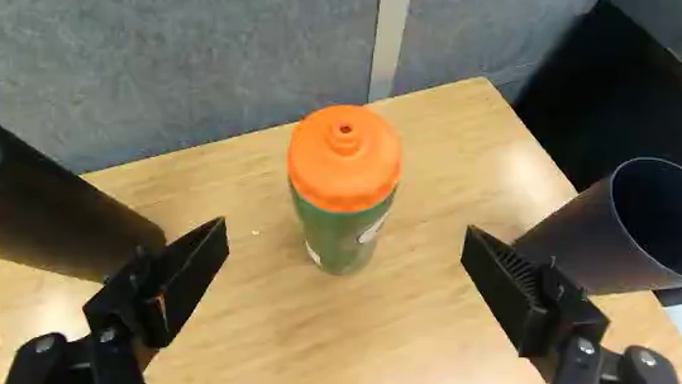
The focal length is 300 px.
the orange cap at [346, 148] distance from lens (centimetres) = 16.5
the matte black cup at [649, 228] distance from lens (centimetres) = 25.5
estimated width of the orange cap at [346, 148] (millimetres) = 66
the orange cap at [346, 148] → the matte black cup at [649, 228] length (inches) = 11.3
